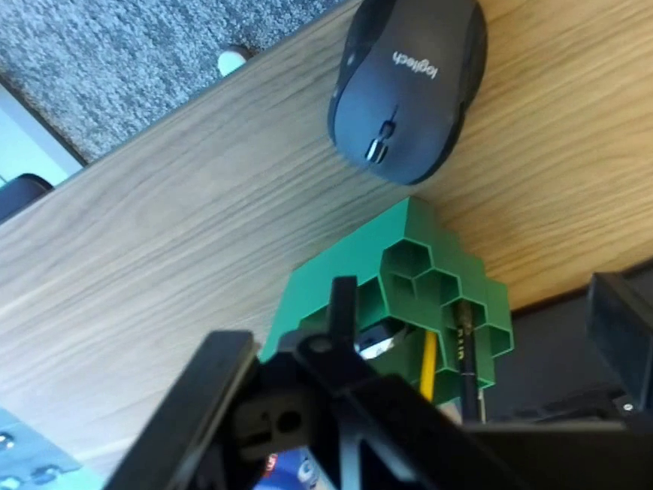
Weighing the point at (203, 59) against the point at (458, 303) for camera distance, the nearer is the point at (458, 303).
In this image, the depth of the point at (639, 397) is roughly 12.8 cm.
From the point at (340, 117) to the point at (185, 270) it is 18.0 cm.
